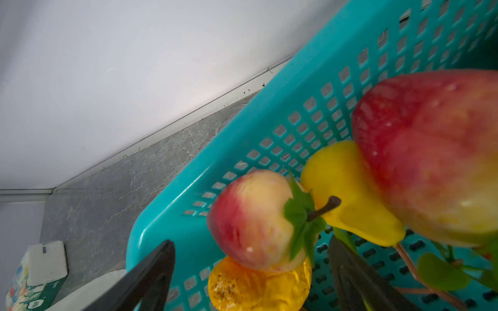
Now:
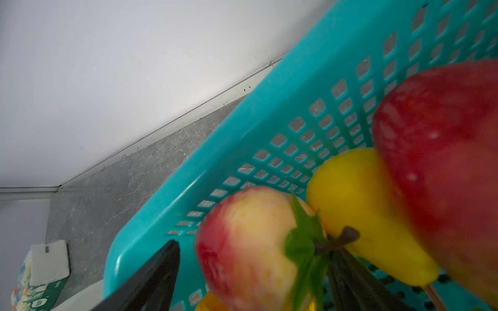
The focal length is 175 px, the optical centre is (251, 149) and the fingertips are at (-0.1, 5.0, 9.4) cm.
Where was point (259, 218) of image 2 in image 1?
[264, 190]
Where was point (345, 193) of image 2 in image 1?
[332, 174]
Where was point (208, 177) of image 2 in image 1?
[222, 162]
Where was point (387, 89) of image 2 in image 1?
[364, 91]
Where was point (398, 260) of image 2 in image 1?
[373, 225]
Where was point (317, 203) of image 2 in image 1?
[310, 185]
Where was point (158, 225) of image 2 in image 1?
[177, 204]
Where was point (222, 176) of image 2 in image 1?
[233, 161]
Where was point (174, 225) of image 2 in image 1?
[190, 205]
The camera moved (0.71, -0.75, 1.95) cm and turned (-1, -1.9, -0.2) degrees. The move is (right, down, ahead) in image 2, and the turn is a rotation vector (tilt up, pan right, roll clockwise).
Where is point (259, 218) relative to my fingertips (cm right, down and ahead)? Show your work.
Match in image 1: (264, 190)
Lens distortion: small
Without the rotation = (264, 190) rotated by (1, 1.9, 0.2) degrees = (270, 187)
Disparity in y = 187 − 218 = -31 px
Pixels from centre = 187 − 149 = 38 px
Depth = (focal length × move down − pixels from centre × move ahead) / disparity = (175 × (-0.75) − 38 × 1.95) / (-31) = (-131.25 − 74.1) / (-31) = -205.35 / (-31) = 6.6 cm
Right of the camera = (x − centre x) × depth / focal length = (259 − 251) × 6.6 / 175 = 0.3 cm
Down from the camera = (y − centre y) × depth / focal length = (218 − 149) × 6.6 / 175 = 2.6 cm
Offset = (right, down, depth) − fingertips = (0.3, 2.6, 6.6) − (-0.1, 5.0, 9.4) = (0.4, -2.4, -2.8) cm
Would closing now pinch that exact spot? no
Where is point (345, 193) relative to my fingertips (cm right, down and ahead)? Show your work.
Match in image 1: (332, 174)
Lens distortion: small
Without the rotation = (332, 174) rotated by (1, 1.9, 0.2) degrees = (339, 172)
Disparity in y = 172 − 193 = -21 px
Pixels from centre = 172 − 149 = 23 px
Depth = (focal length × move down − pixels from centre × move ahead) / disparity = (175 × (-0.75) − 23 × 1.95) / (-21) = (-131.25 − 44.85) / (-21) = -176.1 / (-21) = 8.4 cm
Right of the camera = (x − centre x) × depth / focal length = (345 − 251) × 8.4 / 175 = 4.5 cm
Down from the camera = (y − centre y) × depth / focal length = (193 − 149) × 8.4 / 175 = 2.1 cm
Offset = (right, down, depth) − fingertips = (4.5, 2.1, 8.4) − (-0.1, 5.0, 9.4) = (4.6, -2.9, -1.0) cm
Would closing now pinch that exact spot? no
